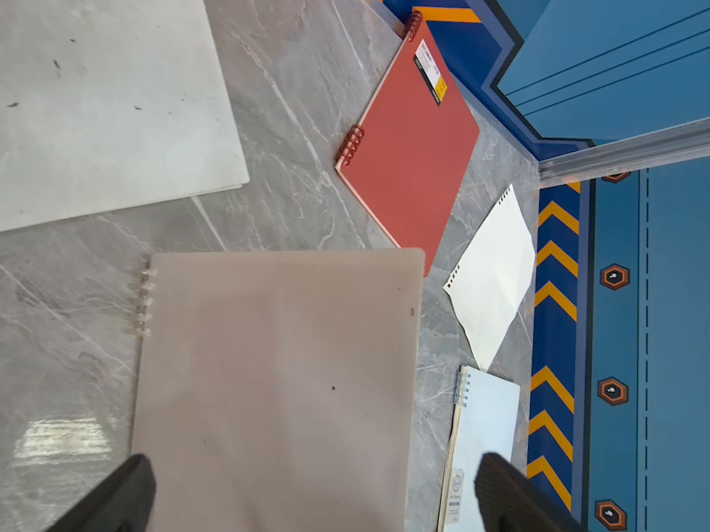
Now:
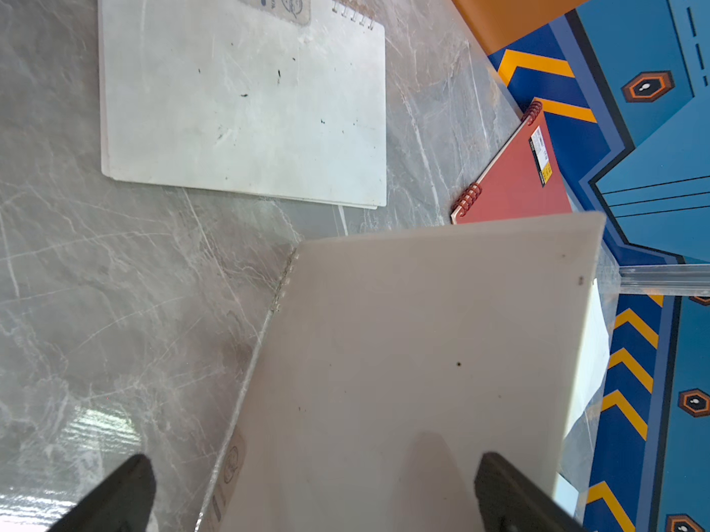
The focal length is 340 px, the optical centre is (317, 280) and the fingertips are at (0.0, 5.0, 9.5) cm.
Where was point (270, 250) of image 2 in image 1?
[115, 271]
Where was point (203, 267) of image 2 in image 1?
[30, 317]
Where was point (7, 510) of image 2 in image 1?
out of view
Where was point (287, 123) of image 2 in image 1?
[87, 122]
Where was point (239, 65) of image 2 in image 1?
out of view
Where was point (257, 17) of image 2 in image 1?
out of view
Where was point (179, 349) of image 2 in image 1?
[26, 413]
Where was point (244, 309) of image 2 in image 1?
[100, 345]
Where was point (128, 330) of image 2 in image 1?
out of view
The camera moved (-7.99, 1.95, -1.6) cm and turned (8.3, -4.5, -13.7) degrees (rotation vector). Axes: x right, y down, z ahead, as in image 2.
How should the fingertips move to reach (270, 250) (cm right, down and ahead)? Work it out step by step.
In image 1: (115, 271)
Lens distortion: small
With the camera's turn undone = (115, 271) rotated by (-8.3, 4.5, 13.7) degrees = (152, 277)
Disparity in x = 152 - 270 = -118 px
Pixels from centre = 152 - 317 = -165 px
Depth = (focal length · move right - pixels from centre · move ahead) / disparity = (340 · (-7.99) - (-165) · (-1.6)) / (-118) = (-2716.6 - 264) / (-118) = -2980.6 / (-118) = 25.3 cm
Right of the camera = (x - centre x) · depth / focal length = (270 - 317) · 25.3 / 340 = -3.5 cm
Down from the camera = (y - centre y) · depth / focal length = (250 - 280) · 25.3 / 340 = -2.2 cm
Offset = (right, down, depth) - fingertips = (-3.5, -2.2, 25.3) - (0.0, 5.0, 9.5) = (-3.5, -7.2, 15.8) cm
Is that point where the fingertips would close? no
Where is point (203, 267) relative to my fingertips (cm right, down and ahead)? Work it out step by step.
In image 1: (30, 317)
Lens distortion: small
With the camera's turn undone = (30, 317) rotated by (-8.3, 4.5, 13.7) degrees = (64, 300)
Disparity in x = 64 - 203 = -139 px
Pixels from centre = 64 - 317 = -253 px
Depth = (focal length · move right - pixels from centre · move ahead) / disparity = (340 · (-7.99) - (-253) · (-1.6)) / (-139) = (-2716.6 - 404.8) / (-139) = -3121.4 / (-139) = 22.5 cm
Right of the camera = (x - centre x) · depth / focal length = (203 - 317) · 22.5 / 340 = -7.5 cm
Down from the camera = (y - centre y) · depth / focal length = (267 - 280) · 22.5 / 340 = -0.9 cm
Offset = (right, down, depth) - fingertips = (-7.5, -0.9, 22.5) - (0.0, 5.0, 9.5) = (-7.5, -5.9, 13.0) cm
Is that point where the fingertips would close? no
